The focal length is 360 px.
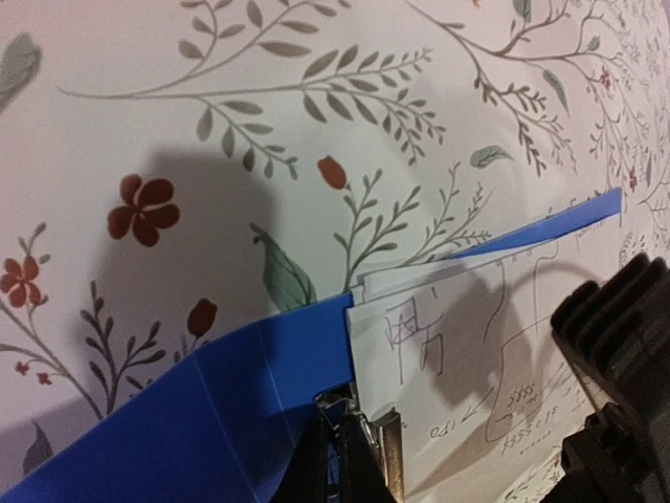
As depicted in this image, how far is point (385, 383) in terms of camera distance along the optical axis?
102 millimetres

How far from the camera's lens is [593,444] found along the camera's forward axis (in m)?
0.088

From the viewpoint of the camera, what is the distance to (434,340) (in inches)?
4.30

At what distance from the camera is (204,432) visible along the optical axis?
3.23 inches

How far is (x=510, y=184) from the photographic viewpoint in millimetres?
121

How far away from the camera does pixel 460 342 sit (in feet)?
0.376

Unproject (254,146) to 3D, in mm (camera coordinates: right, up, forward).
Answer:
(-18, 24, 82)

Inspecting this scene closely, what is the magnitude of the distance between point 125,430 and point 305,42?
112mm

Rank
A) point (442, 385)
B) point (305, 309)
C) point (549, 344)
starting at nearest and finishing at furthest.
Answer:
point (305, 309) < point (442, 385) < point (549, 344)

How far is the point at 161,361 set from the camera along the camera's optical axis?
0.078 meters

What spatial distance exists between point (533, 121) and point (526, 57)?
2.8 centimetres

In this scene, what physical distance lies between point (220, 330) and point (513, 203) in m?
0.111

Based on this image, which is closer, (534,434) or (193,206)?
(193,206)

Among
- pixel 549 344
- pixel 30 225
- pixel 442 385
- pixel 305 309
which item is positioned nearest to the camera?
pixel 30 225

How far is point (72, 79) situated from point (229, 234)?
5.4cm

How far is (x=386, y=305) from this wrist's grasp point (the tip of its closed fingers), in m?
0.040

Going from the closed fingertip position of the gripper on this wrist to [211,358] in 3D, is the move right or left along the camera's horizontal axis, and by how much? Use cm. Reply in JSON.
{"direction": "left", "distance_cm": 3.0}

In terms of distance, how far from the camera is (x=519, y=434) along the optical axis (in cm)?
14.6

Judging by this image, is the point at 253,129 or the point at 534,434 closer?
the point at 253,129

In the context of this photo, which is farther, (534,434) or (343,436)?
(534,434)

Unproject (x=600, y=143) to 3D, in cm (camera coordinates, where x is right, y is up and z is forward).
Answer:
(15.0, 5.7, 15.5)

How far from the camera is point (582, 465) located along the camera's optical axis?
0.275 feet

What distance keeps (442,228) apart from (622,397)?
72mm

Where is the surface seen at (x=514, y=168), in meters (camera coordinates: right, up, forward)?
(0.069, 0.030, 0.122)

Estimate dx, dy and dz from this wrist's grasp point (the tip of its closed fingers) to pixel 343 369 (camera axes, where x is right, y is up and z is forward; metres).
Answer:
(0.003, 0.018, 0.005)

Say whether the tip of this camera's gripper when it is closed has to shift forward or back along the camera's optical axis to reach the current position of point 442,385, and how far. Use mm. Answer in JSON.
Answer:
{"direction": "forward", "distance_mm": 21}

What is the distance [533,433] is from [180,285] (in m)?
0.186
